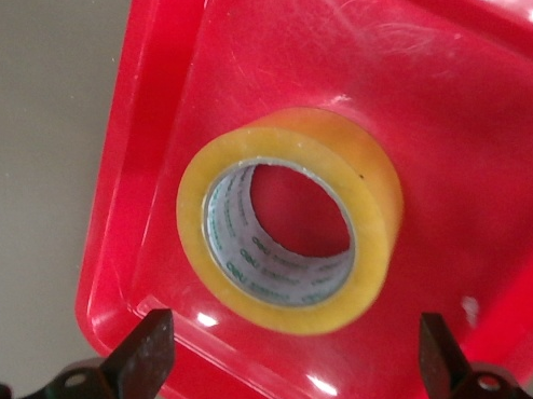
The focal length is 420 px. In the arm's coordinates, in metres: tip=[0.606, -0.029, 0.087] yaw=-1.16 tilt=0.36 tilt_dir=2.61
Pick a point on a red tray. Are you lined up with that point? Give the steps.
Red tray: at (515, 108)
Going straight down, the gripper lands at: (351, 226)
Offset right in the image ≈ 0.079 m
Offset up in the image ≈ 0.074 m
Image right, in the arm's axes = (cos(yaw), sin(yaw)) = (cos(-1.16), sin(-1.16)) = (0.399, -0.917)
Image up, in the arm's axes = (-sin(yaw), cos(yaw)) = (0.917, 0.399)
Move = offset right · image right + offset up · image up = 0.079 · (0.399, -0.917) + 0.074 · (0.917, 0.399) = (0.099, -0.043) m
Goal = tip + move = (0.606, -0.029) + (0.099, -0.043) = (0.705, -0.072) m
Distance to move = √(0.099² + (-0.043)²) = 0.108 m
Lined up (within 0.02 m)? 0.108 ≥ 0.02, so no
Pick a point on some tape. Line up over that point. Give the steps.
Tape: at (287, 291)
Going straight down, the gripper lands at: (351, 226)
Offset right in the image ≈ -0.028 m
Offset up in the image ≈ -0.027 m
Image right, in the arm's axes = (cos(yaw), sin(yaw)) = (cos(-1.16), sin(-1.16)) = (0.399, -0.917)
Image up, in the arm's axes = (-sin(yaw), cos(yaw)) = (0.917, 0.399)
Move = offset right · image right + offset up · image up = -0.028 · (0.399, -0.917) + (-0.027) · (0.917, 0.399) = (-0.036, 0.015) m
Goal = tip + move = (0.606, -0.029) + (-0.036, 0.015) = (0.570, -0.014) m
Distance to move = √((-0.036)² + 0.015²) = 0.039 m
Lined up before the move (within 0.02 m)? 0.039 ≥ 0.02, so no
